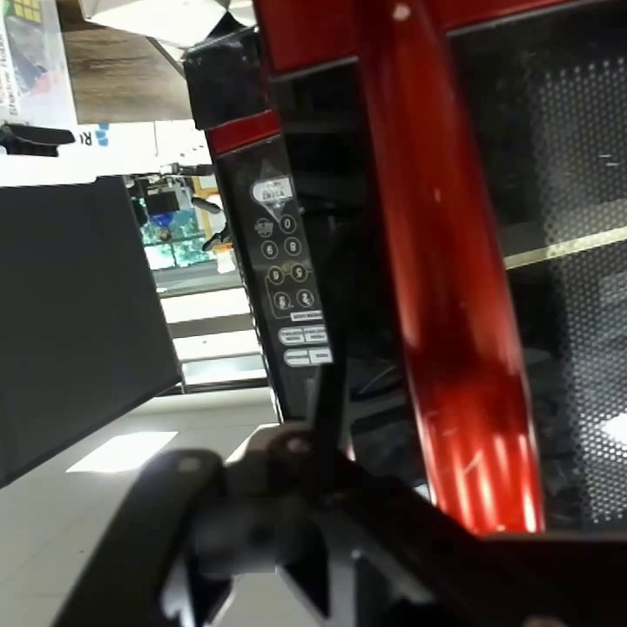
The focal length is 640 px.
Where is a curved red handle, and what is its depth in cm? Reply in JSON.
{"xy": [446, 244], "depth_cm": 14.2}
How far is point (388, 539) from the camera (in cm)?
8.6
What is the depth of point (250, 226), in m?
0.37
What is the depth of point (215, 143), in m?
0.36
